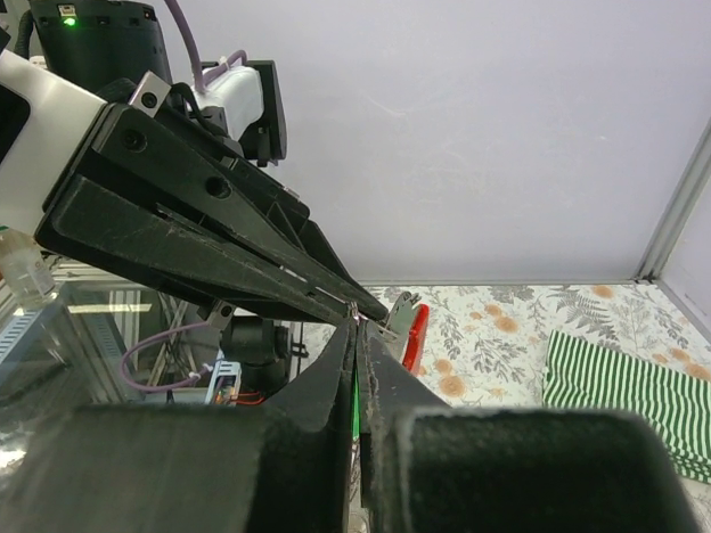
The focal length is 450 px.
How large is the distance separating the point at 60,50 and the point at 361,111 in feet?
1.861

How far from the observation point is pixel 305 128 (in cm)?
75.8

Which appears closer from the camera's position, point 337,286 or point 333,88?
point 337,286

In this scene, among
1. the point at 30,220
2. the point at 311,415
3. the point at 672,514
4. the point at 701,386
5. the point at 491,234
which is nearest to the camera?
the point at 672,514

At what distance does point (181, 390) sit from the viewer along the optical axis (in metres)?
0.662

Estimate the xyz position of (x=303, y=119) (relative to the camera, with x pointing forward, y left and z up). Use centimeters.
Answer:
(74.9, 8.7, 24.6)

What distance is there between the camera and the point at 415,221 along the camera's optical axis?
867mm

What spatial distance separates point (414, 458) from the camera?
0.032 m

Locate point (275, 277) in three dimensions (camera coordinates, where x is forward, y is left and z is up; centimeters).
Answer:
(16.8, 3.0, -0.4)

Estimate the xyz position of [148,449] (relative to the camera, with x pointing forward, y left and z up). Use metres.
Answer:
(0.033, 0.015, -0.013)

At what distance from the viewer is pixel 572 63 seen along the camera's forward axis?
702 mm

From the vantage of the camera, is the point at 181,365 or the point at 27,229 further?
the point at 181,365

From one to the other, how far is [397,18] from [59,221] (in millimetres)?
642

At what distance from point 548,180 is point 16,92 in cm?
82.6

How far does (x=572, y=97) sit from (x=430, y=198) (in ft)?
0.945

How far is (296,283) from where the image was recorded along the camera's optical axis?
16.9 cm

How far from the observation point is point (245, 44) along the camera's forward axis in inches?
26.80

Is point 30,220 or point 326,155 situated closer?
point 30,220

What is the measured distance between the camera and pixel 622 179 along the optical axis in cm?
82.2

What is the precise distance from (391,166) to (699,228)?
587 millimetres

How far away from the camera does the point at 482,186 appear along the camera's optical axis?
825mm

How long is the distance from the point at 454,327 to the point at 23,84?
70.5 centimetres

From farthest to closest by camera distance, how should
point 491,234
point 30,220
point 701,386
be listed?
point 491,234 → point 701,386 → point 30,220
